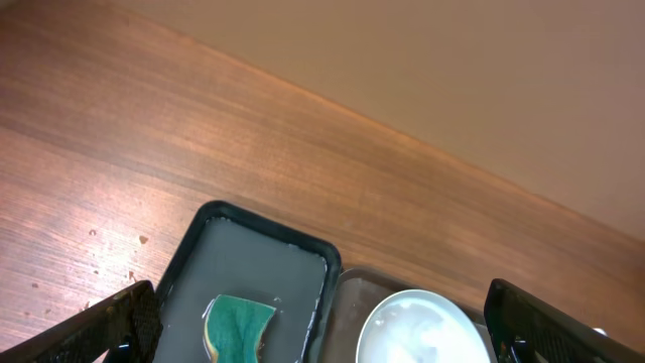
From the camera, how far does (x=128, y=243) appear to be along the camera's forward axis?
1.267ft

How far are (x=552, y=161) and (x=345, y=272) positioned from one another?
0.414m

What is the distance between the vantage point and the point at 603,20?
0.377 meters

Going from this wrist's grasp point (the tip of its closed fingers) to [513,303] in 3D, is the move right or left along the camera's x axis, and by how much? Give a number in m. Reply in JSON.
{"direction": "right", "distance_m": 0.049}

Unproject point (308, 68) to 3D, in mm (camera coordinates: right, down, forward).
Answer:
(-24, -191, 547)

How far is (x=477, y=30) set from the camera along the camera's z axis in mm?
424

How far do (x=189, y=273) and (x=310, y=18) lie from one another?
38.6 centimetres

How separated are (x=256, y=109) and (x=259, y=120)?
2.3cm

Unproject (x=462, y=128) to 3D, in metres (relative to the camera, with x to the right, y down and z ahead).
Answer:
(0.237, -0.091, 0.555)

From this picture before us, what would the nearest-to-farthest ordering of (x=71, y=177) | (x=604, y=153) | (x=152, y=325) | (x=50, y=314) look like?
(x=152, y=325)
(x=50, y=314)
(x=71, y=177)
(x=604, y=153)

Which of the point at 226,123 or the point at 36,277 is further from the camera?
the point at 226,123

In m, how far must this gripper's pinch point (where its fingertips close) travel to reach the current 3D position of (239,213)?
0.342

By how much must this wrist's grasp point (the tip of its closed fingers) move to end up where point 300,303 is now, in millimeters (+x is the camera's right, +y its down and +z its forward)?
(-27, 117, 311)

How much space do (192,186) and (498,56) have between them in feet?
1.481

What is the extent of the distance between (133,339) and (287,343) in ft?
1.087

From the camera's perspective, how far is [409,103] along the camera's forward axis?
54.5cm

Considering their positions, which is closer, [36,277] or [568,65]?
[36,277]

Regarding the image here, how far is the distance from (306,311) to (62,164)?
0.357 metres

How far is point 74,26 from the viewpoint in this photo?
0.510 meters

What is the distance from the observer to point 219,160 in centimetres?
47.1

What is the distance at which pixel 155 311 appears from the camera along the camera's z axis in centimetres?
9.6

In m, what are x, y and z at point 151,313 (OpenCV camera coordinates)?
(-0.049, 0.037, 0.093)

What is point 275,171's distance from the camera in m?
0.488

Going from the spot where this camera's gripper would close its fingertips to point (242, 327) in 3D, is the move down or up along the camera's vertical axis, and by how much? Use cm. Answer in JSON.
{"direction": "down", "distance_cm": 12.5}

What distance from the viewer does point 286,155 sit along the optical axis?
50.6 centimetres

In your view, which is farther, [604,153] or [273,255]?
[604,153]

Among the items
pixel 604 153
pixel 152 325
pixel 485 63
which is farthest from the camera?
pixel 604 153
